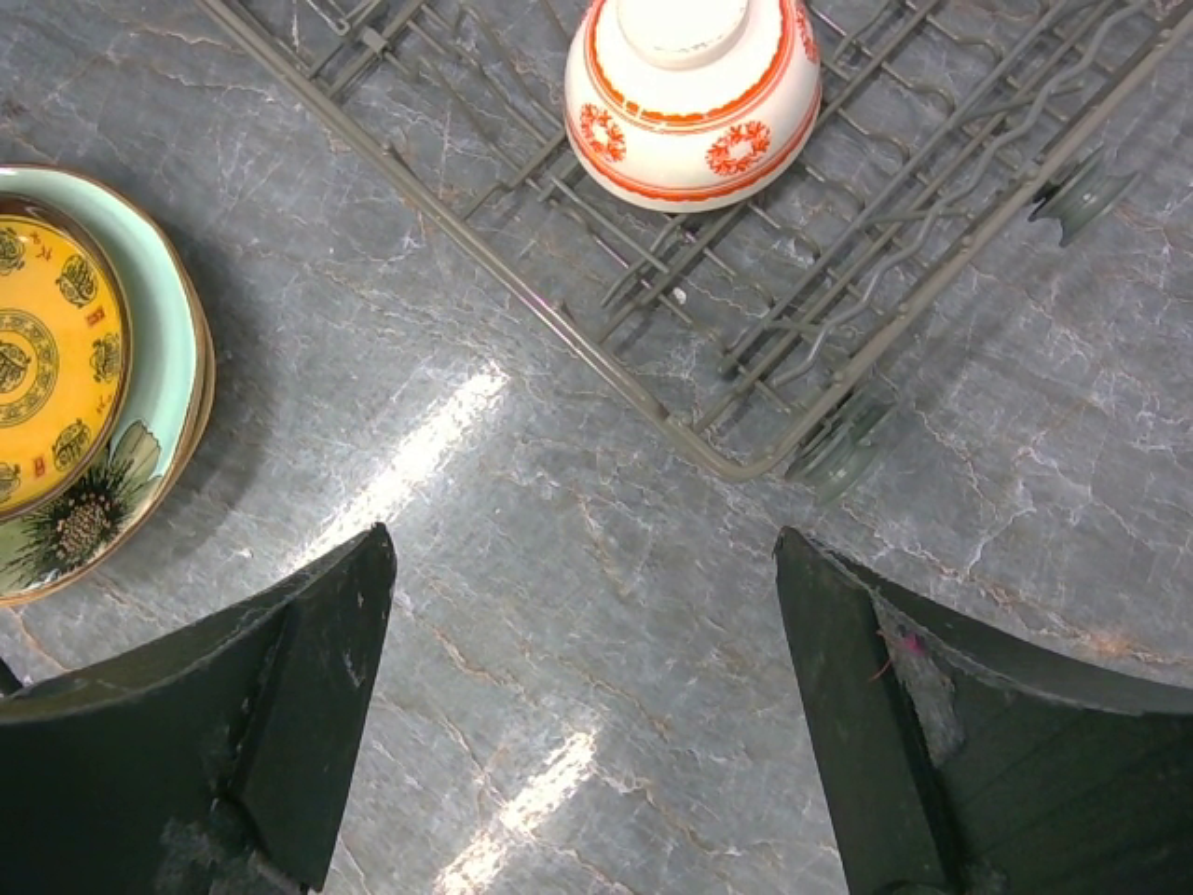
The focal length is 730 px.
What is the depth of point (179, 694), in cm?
7.4
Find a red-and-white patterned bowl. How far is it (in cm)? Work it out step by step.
Pixel: (690, 94)
Opposite edges: (565, 106), (819, 106)
Span in the image = 819 - 565 = 254 px
Actual span ~ 10.6 cm
Distance from the camera = focal length * actual span / span in the image = 730 * 10.6 / 254 = 30.5 cm
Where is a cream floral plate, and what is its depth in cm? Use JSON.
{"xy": [51, 545], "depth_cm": 32.4}
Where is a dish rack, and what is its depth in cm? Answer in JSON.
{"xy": [742, 321], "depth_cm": 32.6}
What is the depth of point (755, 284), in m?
0.322
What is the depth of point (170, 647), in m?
0.089
